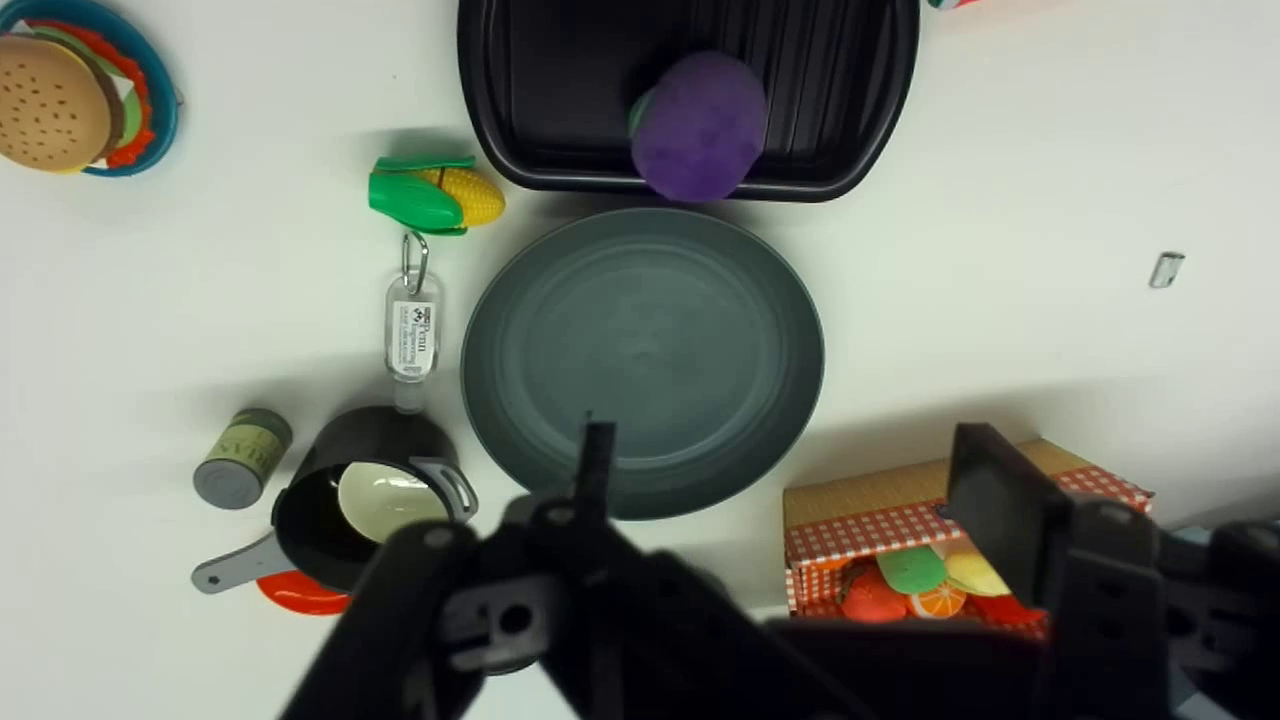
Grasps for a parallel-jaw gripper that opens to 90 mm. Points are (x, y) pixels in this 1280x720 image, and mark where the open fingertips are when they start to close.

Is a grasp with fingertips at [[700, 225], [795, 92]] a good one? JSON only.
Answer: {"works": false, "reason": "slips"}

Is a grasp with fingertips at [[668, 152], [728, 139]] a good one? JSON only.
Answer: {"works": false, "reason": "too_narrow"}

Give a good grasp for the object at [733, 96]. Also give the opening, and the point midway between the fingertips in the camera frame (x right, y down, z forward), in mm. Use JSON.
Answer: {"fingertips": [[636, 83], [757, 169]], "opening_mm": 82, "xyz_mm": [30, -126, 397]}

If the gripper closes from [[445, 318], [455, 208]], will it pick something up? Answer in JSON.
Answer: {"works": false, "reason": "finger_hits_object"}

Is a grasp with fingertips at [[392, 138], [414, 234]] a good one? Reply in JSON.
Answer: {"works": true}

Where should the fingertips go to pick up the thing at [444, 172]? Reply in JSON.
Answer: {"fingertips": [[435, 138], [448, 240]]}

